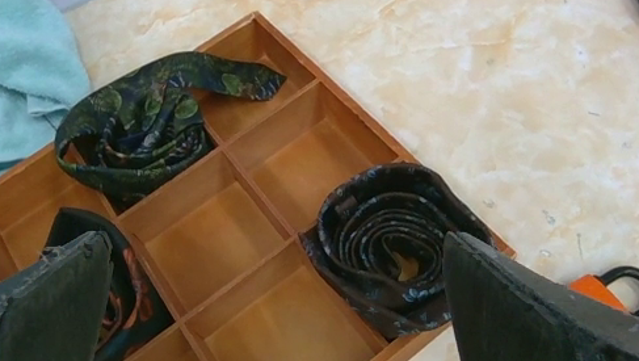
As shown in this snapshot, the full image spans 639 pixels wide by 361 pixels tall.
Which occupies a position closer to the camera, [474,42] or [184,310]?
[184,310]

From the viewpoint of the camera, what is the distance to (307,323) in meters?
0.360

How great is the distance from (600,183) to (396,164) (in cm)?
15.4

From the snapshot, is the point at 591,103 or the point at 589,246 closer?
the point at 589,246

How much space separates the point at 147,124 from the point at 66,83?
0.133 metres

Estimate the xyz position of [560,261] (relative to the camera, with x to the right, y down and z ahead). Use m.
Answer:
(0.151, 0.051, 0.369)

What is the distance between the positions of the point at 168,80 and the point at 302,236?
6.26 inches

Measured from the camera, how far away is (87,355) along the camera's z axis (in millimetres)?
129

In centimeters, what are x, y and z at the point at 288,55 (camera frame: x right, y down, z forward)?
(-2.4, -9.2, 41.8)

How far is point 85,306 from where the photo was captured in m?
0.126

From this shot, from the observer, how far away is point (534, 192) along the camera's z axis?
1.289 ft

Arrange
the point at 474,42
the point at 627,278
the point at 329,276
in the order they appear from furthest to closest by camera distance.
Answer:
the point at 474,42, the point at 627,278, the point at 329,276

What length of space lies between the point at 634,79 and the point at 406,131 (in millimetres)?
170

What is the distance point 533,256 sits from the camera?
37.2cm

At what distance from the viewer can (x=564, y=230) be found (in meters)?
0.378

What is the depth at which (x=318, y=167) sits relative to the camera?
1.360ft

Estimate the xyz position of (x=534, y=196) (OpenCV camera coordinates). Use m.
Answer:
(0.143, 0.010, 0.392)

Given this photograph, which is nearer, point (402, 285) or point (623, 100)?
point (402, 285)

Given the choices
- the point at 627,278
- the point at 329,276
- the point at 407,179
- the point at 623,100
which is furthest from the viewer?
the point at 623,100

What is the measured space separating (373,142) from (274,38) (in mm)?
112

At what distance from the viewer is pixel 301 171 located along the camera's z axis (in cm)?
41.4

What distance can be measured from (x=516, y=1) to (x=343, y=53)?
148 millimetres

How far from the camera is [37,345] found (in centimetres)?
10.1
